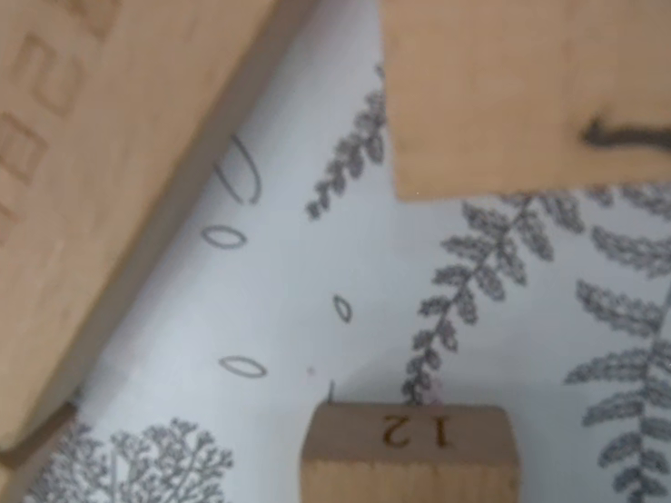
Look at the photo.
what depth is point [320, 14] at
69 millimetres
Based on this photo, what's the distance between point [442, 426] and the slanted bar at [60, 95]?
51 millimetres
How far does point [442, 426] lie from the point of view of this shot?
71 millimetres
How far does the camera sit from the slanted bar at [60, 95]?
60 millimetres
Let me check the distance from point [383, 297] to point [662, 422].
40 millimetres
